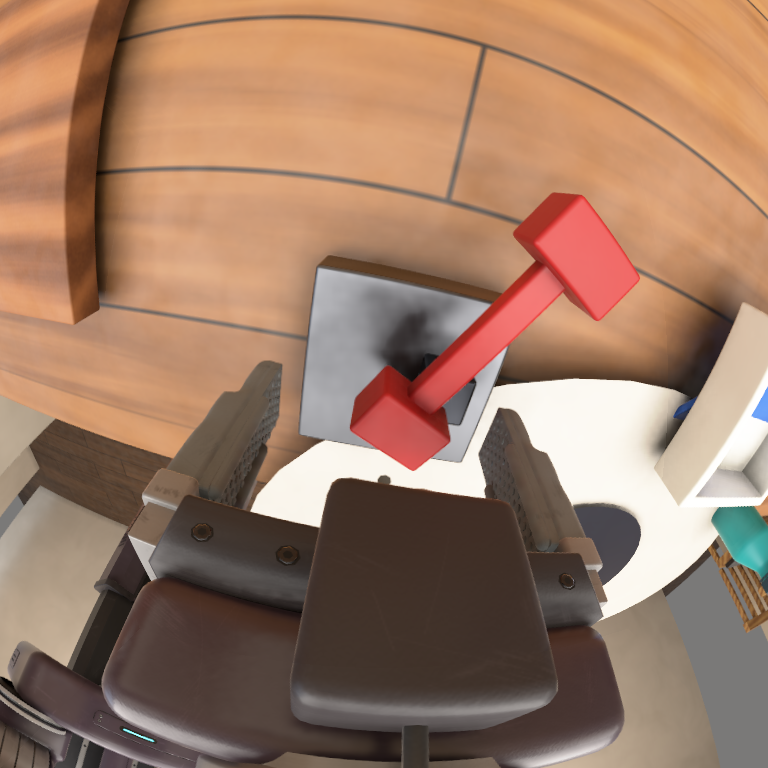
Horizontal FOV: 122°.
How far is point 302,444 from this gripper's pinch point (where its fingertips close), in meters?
0.109

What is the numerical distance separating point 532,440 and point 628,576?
0.286 meters

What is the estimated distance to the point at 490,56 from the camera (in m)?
0.121

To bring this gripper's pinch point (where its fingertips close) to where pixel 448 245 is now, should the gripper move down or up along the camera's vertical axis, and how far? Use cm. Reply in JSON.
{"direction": "up", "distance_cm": 8.4}

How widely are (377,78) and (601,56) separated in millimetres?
125

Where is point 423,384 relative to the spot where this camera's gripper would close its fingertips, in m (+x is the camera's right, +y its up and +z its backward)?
(0.014, 0.012, 0.017)

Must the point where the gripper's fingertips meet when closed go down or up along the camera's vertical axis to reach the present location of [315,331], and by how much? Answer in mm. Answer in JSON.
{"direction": "up", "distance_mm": 38}

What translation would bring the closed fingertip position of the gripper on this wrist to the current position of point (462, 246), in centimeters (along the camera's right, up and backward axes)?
(3.9, 8.3, -1.7)

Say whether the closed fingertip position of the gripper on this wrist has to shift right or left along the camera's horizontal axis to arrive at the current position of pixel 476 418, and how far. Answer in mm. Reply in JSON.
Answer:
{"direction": "right", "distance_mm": 50}

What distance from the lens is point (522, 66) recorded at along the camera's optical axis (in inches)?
4.82

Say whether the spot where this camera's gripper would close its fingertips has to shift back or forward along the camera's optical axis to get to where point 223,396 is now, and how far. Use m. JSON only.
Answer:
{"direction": "back", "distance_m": 0.041}

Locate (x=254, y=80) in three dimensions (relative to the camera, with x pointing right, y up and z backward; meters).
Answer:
(-0.066, 0.155, -0.130)

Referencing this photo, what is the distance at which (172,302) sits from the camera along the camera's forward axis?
193 mm

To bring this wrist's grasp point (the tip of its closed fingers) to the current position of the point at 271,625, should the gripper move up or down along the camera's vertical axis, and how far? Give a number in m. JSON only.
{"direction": "down", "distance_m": 0.027}

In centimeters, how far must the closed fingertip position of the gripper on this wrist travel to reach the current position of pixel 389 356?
3.3

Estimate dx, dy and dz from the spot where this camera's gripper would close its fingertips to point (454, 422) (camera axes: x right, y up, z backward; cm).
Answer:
(3.2, -0.6, -1.2)

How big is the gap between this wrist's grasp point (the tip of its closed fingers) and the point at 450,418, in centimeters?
3.2

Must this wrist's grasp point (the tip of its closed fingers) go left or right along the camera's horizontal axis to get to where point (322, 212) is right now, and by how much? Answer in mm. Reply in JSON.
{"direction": "left", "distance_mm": 33}

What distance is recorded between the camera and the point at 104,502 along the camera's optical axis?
179.8 centimetres

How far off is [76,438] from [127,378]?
2050 millimetres
